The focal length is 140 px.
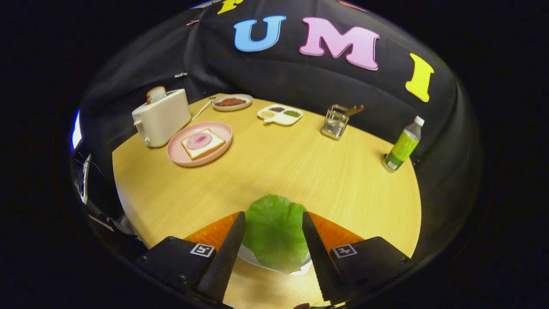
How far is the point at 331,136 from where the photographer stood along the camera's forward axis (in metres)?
0.437

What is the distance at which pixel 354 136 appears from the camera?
1.545 feet

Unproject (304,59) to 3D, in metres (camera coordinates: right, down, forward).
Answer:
(0.113, -0.510, 0.459)

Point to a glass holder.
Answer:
(335, 122)

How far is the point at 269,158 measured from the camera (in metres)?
0.361

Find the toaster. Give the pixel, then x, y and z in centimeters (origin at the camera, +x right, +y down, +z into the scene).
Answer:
[165, 116], at (-36.2, -16.1, 31.8)

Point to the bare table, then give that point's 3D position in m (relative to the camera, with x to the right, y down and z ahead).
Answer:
(300, 172), at (0.051, 0.033, 0.327)

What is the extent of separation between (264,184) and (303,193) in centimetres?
8.4

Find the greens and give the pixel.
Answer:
(275, 231)

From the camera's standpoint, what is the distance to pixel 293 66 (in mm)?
506

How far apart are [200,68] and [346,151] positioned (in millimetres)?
1157

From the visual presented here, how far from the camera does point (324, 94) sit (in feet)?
1.798

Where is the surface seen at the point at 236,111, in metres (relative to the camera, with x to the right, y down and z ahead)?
(-0.189, -0.250, 0.582)

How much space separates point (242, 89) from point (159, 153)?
2.104 ft

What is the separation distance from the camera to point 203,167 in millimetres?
319

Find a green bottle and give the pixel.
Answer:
[402,148]

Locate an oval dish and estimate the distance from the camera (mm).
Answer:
(218, 107), 551 mm

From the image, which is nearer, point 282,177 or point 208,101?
point 282,177

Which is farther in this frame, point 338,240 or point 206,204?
point 206,204

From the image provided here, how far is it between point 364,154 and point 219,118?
57.2 centimetres

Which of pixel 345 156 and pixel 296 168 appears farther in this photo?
pixel 345 156

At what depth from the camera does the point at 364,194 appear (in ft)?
0.932

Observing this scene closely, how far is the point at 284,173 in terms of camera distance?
12.74 inches
